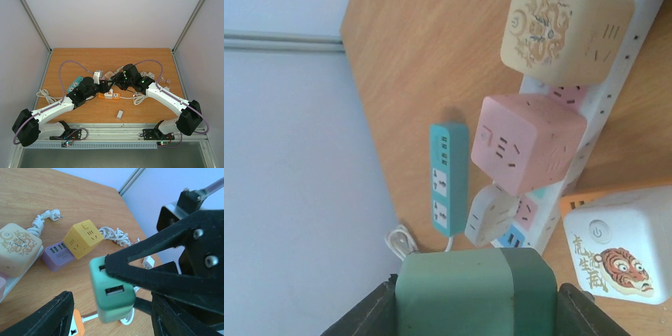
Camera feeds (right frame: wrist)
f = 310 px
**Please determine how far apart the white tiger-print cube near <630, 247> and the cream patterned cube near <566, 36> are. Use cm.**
About 12.2 cm, straight-line.

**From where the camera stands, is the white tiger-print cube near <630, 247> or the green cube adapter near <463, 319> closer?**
The green cube adapter, I think.

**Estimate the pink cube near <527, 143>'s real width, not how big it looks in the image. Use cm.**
Around 8.2 cm across.

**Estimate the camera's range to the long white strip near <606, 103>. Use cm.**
Approximately 23.9 cm.

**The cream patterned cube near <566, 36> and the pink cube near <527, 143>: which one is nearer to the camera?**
The cream patterned cube, I think.

